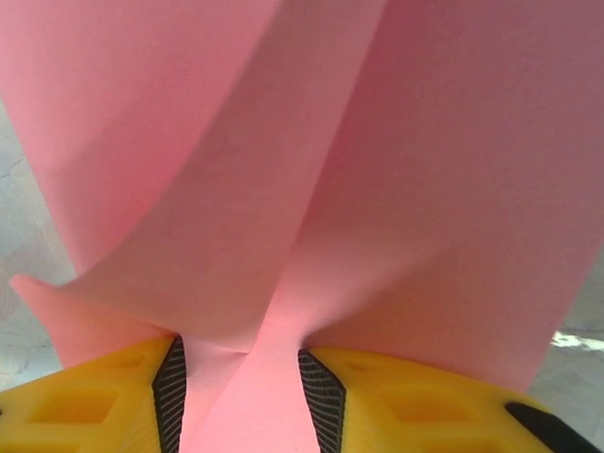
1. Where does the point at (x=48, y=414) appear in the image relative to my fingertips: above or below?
below
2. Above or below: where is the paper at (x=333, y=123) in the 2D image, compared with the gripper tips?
above
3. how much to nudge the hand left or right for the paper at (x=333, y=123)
1.1 cm right
